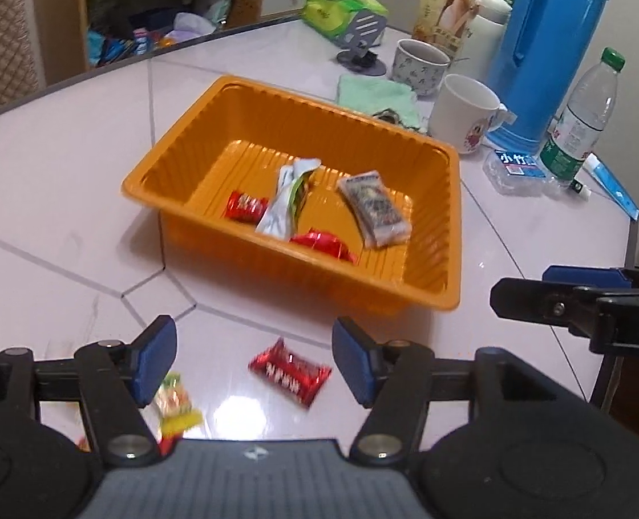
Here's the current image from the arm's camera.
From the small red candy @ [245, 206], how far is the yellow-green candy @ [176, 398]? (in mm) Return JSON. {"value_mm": 186}
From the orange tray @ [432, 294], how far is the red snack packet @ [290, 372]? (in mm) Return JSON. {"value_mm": 118}
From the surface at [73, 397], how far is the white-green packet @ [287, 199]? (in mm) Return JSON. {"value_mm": 317}
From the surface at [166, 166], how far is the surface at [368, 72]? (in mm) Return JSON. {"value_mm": 441}
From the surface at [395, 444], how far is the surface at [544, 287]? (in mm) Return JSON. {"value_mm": 145}
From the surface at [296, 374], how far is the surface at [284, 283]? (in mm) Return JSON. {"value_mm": 92}
